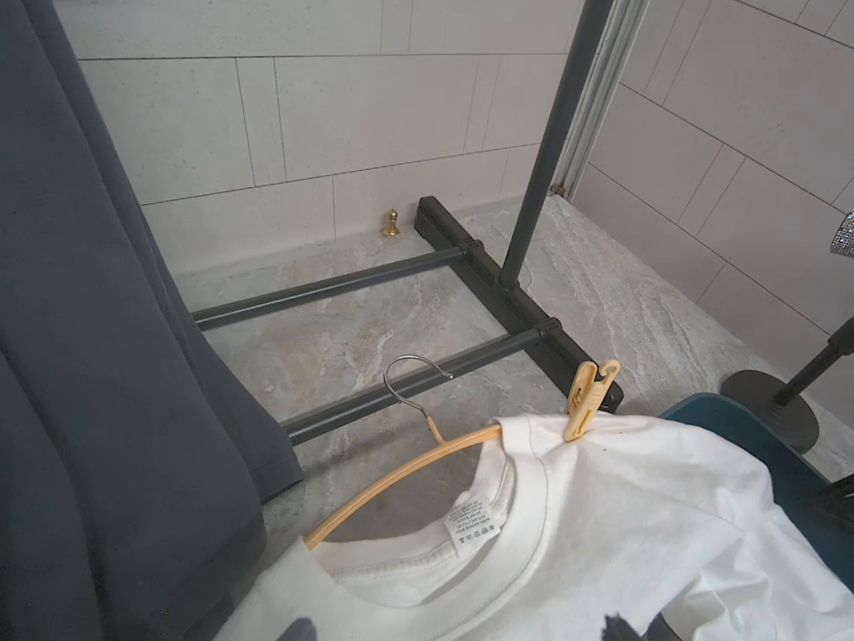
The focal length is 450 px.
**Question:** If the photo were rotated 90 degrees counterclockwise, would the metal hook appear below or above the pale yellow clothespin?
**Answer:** Below.

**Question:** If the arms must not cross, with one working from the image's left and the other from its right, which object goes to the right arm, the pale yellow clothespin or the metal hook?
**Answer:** The pale yellow clothespin.

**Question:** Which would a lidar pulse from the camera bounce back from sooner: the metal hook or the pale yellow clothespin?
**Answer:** The pale yellow clothespin.

